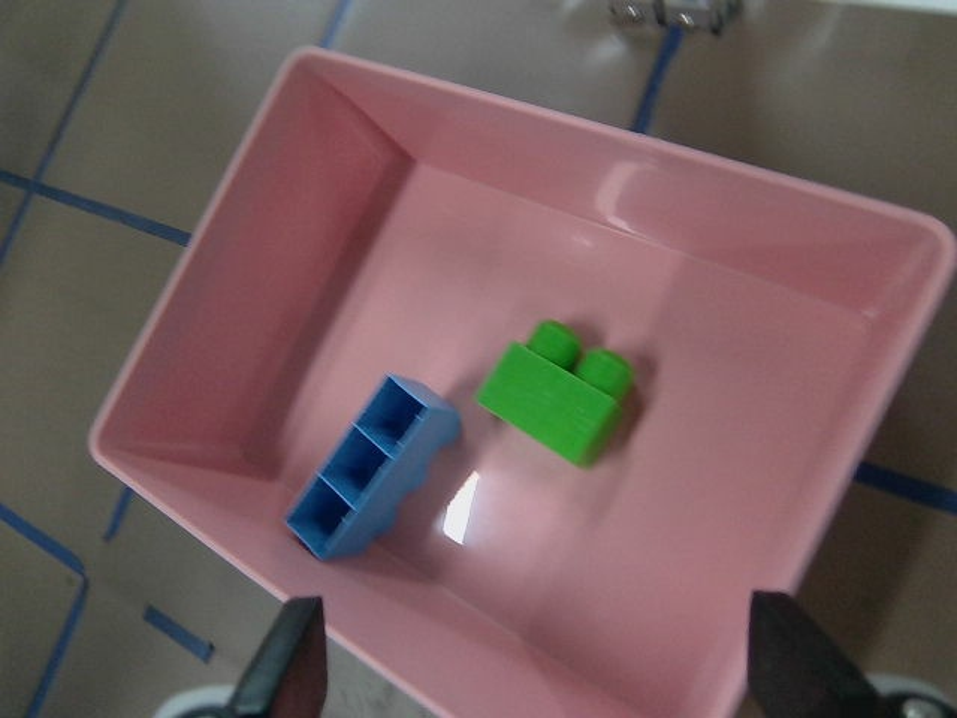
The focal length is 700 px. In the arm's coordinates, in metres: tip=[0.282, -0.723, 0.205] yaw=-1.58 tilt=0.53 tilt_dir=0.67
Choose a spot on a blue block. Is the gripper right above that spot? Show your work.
Blue block: pixel (380, 462)
Going straight down, the gripper lands at: (653, 586)
Gap right in the image: about -0.136 m
Gap up in the image: about 0.066 m
Image right, in the arm's axes = (cos(yaw), sin(yaw)) = (cos(-1.58), sin(-1.58)) = (-0.009, -1.000)
Image up, in the arm's axes = (-sin(yaw), cos(yaw)) = (1.000, -0.009)
Move = gap right * image right + gap up * image up = -0.136 * (-0.009, -1.000) + 0.066 * (1.000, -0.009) = (0.067, 0.135) m
New position = tip + move = (0.282, -0.723) + (0.067, 0.135) = (0.349, -0.588) m
Length of the move = sqrt(0.067^2 + 0.135^2) = 0.151 m
Lined up (within 0.02 m)? 0.151 >= 0.02, so no
